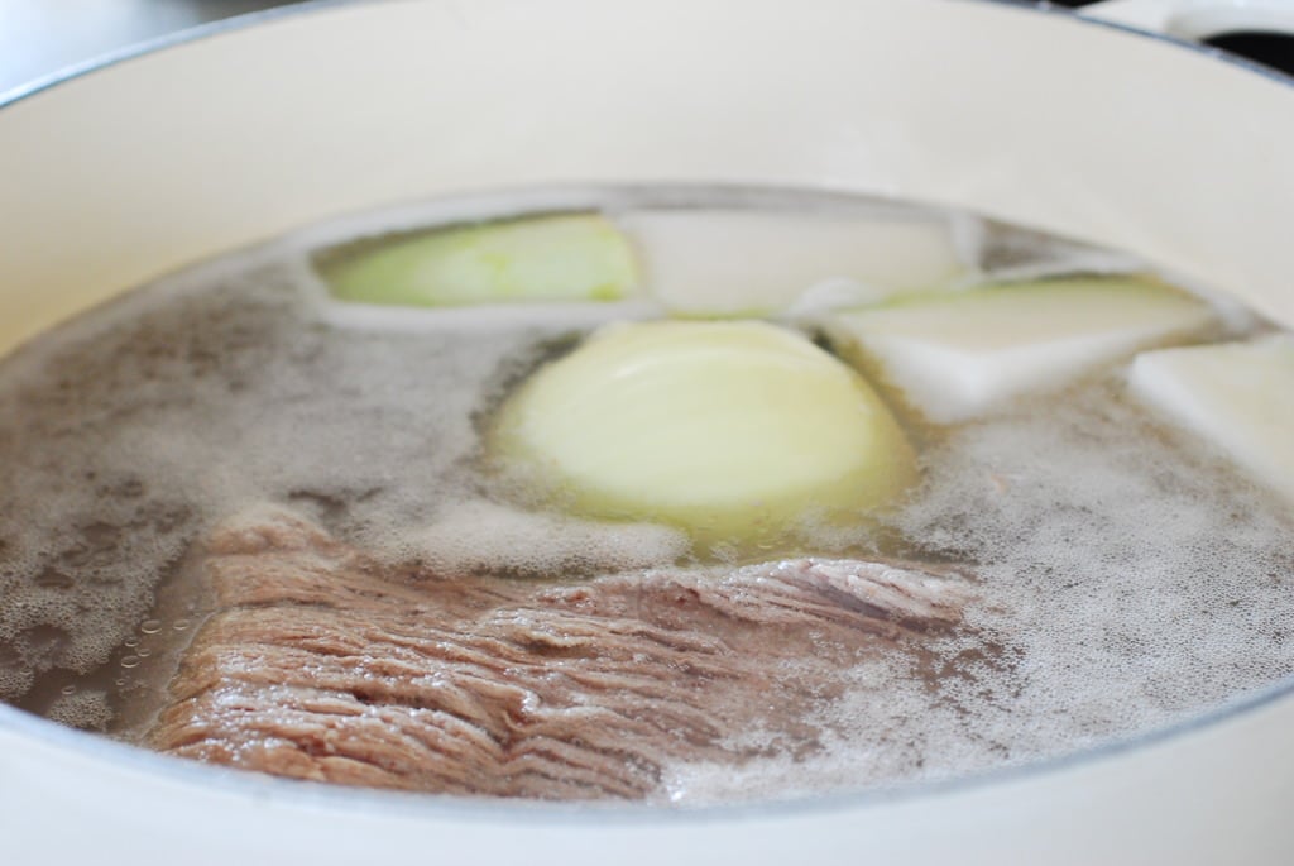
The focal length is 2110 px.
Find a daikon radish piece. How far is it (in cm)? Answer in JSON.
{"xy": [1010, 335], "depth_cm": 44.9}
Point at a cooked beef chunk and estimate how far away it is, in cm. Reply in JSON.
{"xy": [518, 665], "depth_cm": 35.9}
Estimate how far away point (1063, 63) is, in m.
0.497
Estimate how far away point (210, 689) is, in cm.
35.0
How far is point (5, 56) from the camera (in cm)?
54.2
